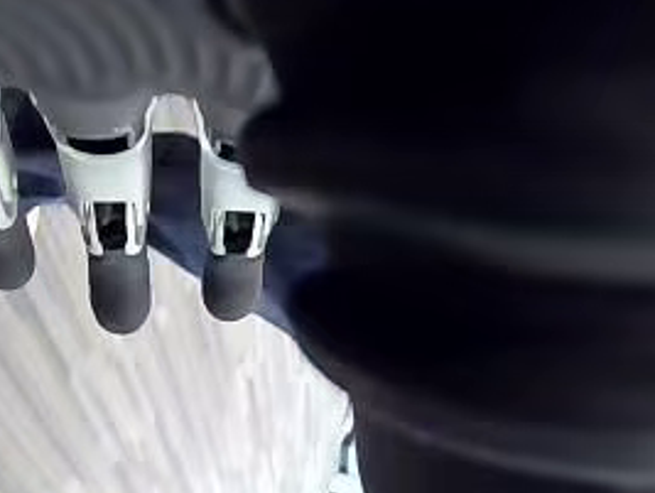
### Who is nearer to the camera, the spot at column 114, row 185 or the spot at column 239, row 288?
The closer one is the spot at column 114, row 185.

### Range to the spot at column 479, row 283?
It's roughly 0.063 m from the lens.

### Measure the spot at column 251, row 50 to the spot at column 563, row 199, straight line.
Around 0.033 m.

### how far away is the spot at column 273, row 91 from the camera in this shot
Roughly 0.074 m.

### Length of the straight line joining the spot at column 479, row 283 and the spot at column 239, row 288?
roughly 0.131 m

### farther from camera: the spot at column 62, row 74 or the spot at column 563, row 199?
The spot at column 62, row 74 is the more distant one.

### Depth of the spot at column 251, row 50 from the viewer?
Somewhere near 0.075 m.

